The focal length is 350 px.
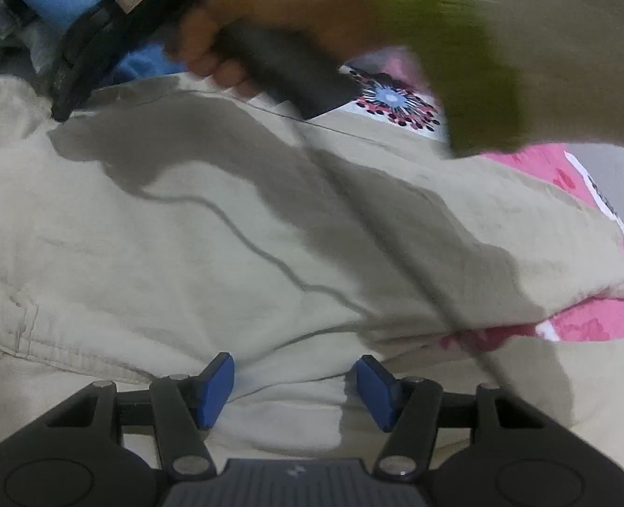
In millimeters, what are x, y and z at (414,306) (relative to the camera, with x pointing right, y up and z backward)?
(56, -28, -183)

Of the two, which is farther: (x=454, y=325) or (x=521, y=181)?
(x=521, y=181)

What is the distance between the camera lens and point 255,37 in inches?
5.27

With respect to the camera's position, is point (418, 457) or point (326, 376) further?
point (326, 376)

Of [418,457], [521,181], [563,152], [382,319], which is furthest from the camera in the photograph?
[563,152]

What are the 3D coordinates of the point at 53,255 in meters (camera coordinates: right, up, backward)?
(-0.120, 0.001, -0.130)

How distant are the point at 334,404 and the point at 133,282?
0.335 feet

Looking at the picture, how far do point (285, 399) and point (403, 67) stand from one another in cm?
40.7

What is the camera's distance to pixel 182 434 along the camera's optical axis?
0.216 feet

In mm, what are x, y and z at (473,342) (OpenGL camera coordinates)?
(96, -51, -186)

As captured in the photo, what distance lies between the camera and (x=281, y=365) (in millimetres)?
141

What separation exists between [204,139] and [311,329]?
0.14 metres

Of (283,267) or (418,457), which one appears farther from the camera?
(283,267)

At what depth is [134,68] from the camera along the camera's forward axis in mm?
245

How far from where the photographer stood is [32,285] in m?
0.12

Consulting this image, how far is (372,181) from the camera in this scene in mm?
245

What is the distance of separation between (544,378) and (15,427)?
0.962ft

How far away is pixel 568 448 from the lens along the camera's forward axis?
5.2 centimetres

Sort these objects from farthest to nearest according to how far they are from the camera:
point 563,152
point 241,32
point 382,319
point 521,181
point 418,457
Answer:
1. point 563,152
2. point 521,181
3. point 382,319
4. point 241,32
5. point 418,457

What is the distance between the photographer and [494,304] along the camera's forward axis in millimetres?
209

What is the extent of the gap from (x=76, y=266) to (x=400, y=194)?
0.695 feet

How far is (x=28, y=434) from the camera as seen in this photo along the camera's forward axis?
50 millimetres

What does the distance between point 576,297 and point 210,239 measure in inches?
12.68
